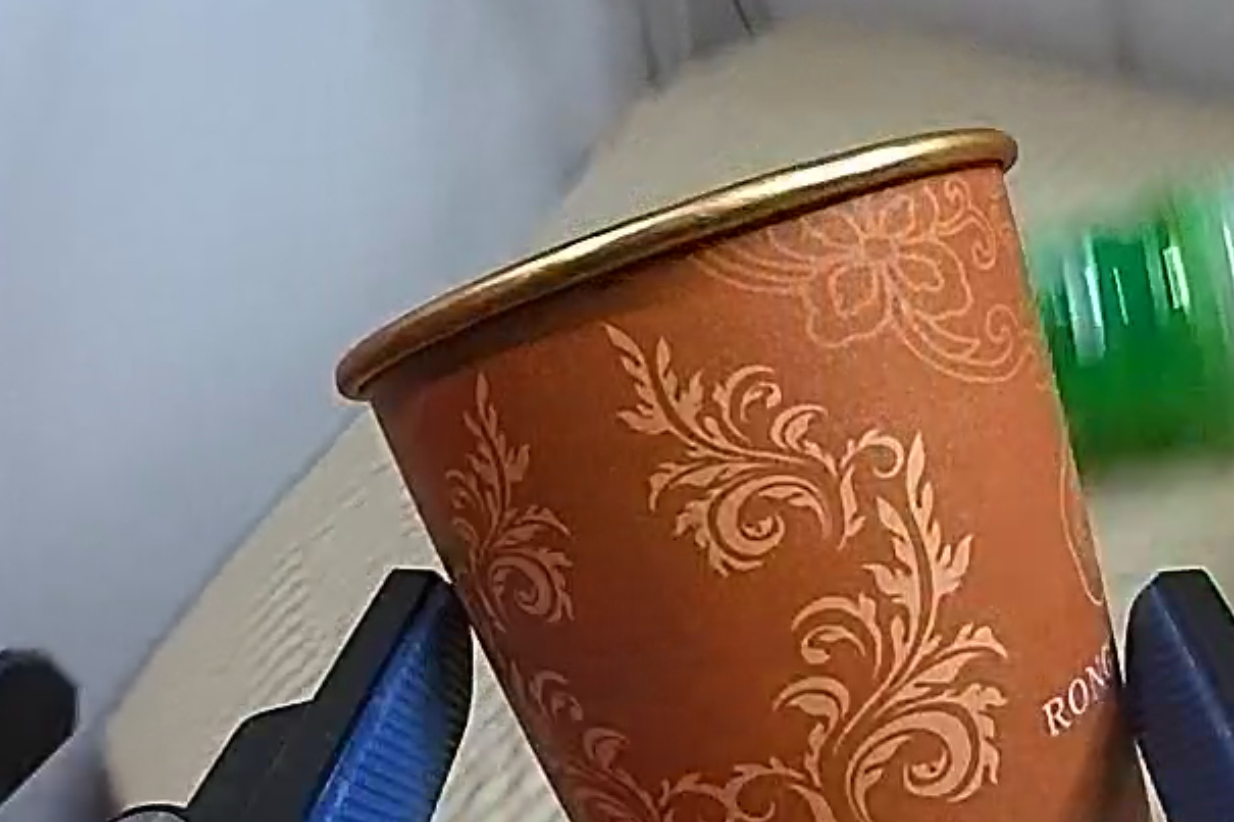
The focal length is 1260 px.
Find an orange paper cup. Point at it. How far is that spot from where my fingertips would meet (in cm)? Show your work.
Where the fingertips would meet: at (811, 609), depth ≈ 12.9 cm
Orange paper cup: at (806, 645), depth ≈ 9.0 cm
Ahead = object depth - fingertip depth = 9.0 - 12.9 = -3.9 cm
Right of the fingertips ≈ -0.1 cm
Down from the fingertips ≈ -0.8 cm
Distance = √(ahead² + right² + down²) = √((-3.9)² + (-0.1)² + (-0.8)²) = 4.0 cm
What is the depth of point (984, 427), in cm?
9.7
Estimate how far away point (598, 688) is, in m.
0.093
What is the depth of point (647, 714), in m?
0.092
